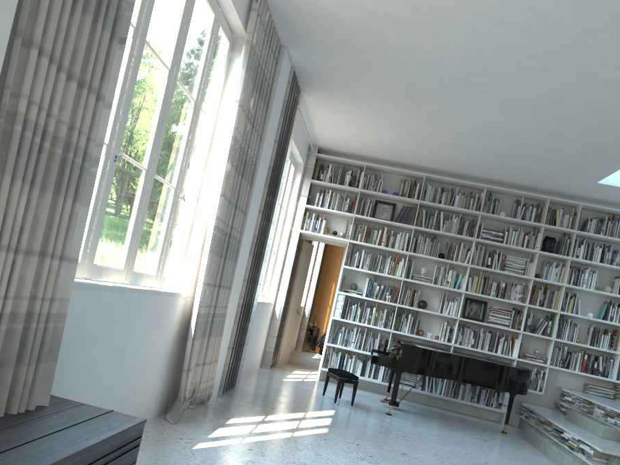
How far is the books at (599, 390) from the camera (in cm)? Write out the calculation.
Opposite edges: (583, 387), (615, 394)
Actual span: about 43.0 cm
Span in the image = sqrt((615 - 583)^2 + (394 - 387)^2) = 33 px
Focal length: about 610 px
Depth = focal length * actual span / span in the image = 610 * 43.0 / 33 = 794.8 cm
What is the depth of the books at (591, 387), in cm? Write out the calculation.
Opposite edges: (583, 386), (613, 391)
Actual span: about 40.9 cm
Span in the image = sqrt((613 - 583)^2 + (391 - 386)^2) = 30 px
Depth = focal length * actual span / span in the image = 610 * 40.9 / 30 = 831.6 cm
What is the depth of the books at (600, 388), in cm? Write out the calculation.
Opposite edges: (582, 389), (614, 390)
Actual span: about 42.3 cm
Span in the image = sqrt((614 - 582)^2 + (390 - 389)^2) = 32 px
Depth = focal length * actual span / span in the image = 610 * 42.3 / 32 = 806.3 cm
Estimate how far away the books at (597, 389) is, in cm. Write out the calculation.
Opposite edges: (583, 387), (614, 394)
Actual span: about 43.1 cm
Span in the image = sqrt((614 - 583)^2 + (394 - 387)^2) = 32 px
Depth = focal length * actual span / span in the image = 610 * 43.1 / 32 = 821.6 cm
